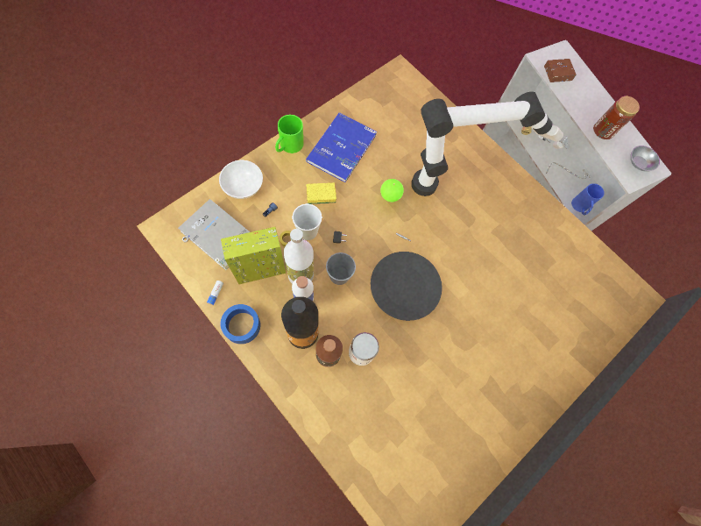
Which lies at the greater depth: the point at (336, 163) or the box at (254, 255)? the point at (336, 163)
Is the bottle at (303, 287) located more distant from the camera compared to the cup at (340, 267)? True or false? false
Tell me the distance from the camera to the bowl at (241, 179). ~1.4 m
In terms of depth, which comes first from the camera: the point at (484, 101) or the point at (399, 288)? the point at (399, 288)
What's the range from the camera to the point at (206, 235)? ~1.3 m
